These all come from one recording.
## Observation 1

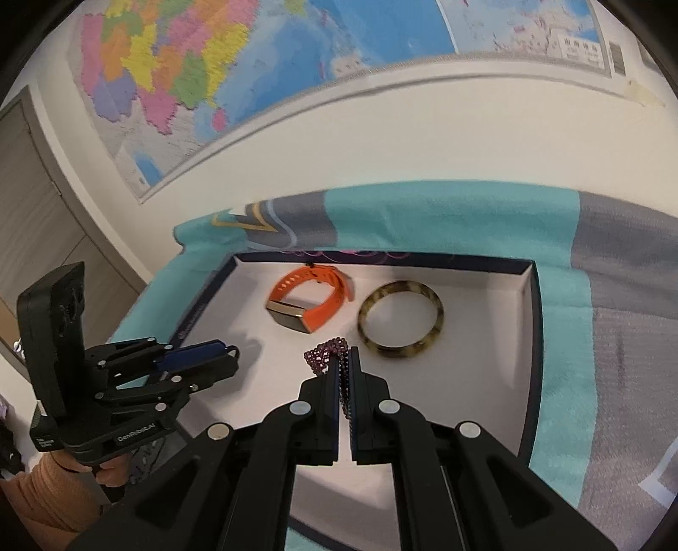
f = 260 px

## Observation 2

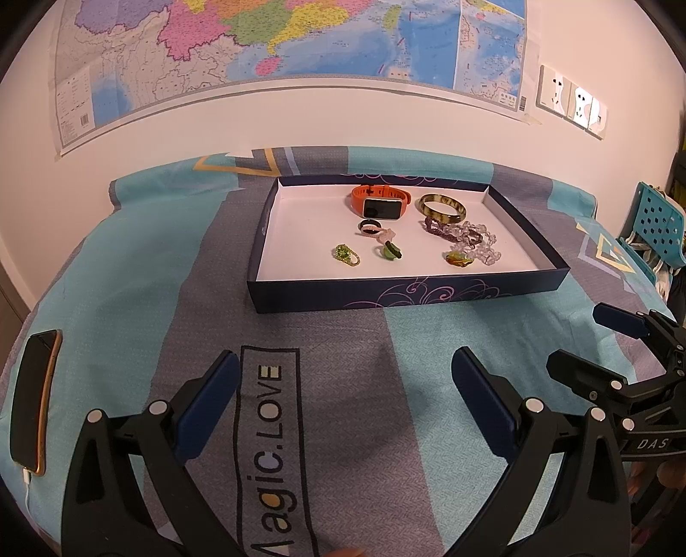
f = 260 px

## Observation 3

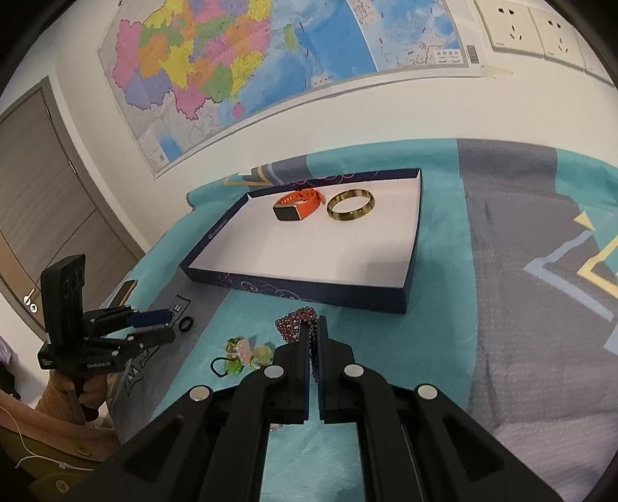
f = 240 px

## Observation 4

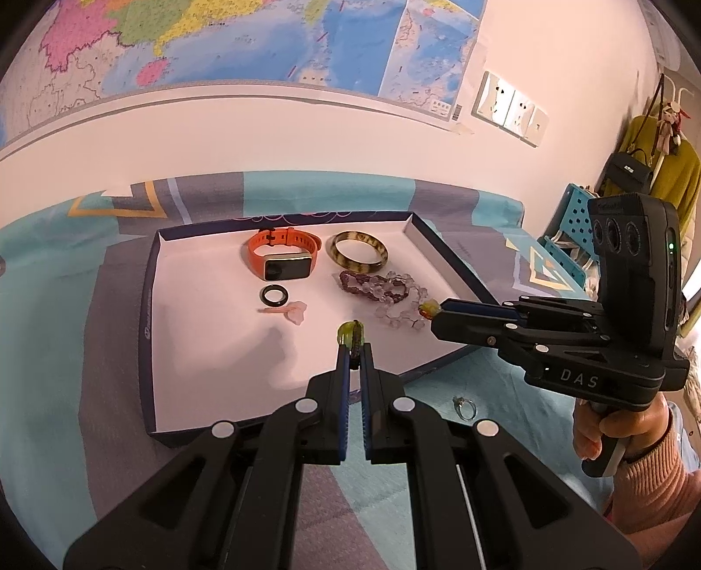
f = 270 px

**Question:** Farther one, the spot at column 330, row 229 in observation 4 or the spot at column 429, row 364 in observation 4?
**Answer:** the spot at column 330, row 229 in observation 4

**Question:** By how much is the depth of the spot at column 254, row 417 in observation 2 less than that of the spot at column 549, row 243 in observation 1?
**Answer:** 1.7 inches

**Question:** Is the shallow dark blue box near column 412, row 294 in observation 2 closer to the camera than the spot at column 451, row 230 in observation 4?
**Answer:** yep

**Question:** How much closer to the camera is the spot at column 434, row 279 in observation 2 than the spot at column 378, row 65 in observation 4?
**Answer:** 2.9 inches

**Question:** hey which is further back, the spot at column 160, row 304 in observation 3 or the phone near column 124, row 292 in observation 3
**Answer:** the phone near column 124, row 292 in observation 3

